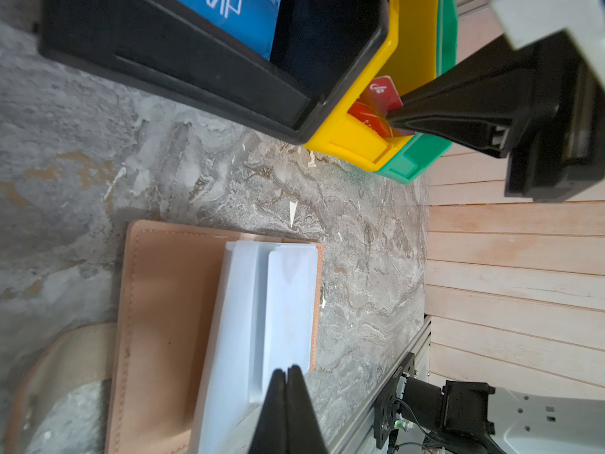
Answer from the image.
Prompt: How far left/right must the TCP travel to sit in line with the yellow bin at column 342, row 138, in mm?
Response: right by 39 mm

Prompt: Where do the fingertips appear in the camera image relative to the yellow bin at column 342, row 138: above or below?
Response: below

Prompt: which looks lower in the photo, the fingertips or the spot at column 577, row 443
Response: the spot at column 577, row 443

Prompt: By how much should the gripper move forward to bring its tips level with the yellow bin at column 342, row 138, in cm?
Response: 12.3 cm

